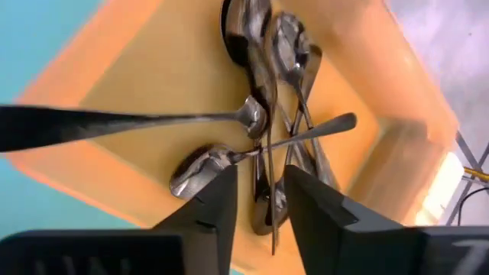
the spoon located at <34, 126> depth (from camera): 95 mm
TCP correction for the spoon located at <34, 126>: 91 mm left and 26 mm up
